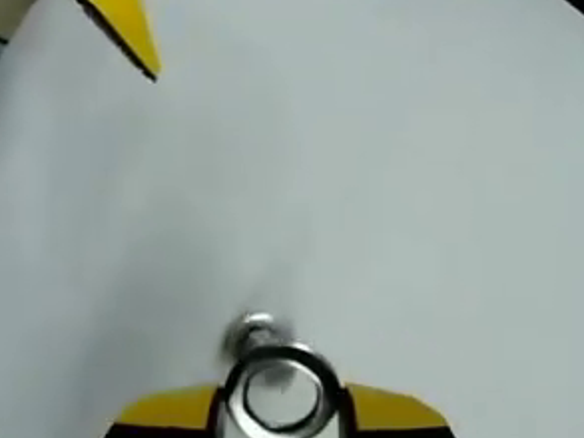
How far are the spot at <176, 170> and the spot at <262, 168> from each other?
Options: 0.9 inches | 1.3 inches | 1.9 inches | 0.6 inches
1.9 inches

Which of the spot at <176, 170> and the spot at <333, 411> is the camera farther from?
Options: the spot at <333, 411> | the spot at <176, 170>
the spot at <176, 170>

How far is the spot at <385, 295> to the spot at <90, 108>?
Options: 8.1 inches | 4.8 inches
8.1 inches

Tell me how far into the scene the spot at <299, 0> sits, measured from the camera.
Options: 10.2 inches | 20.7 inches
10.2 inches

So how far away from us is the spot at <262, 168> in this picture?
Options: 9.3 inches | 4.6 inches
9.3 inches

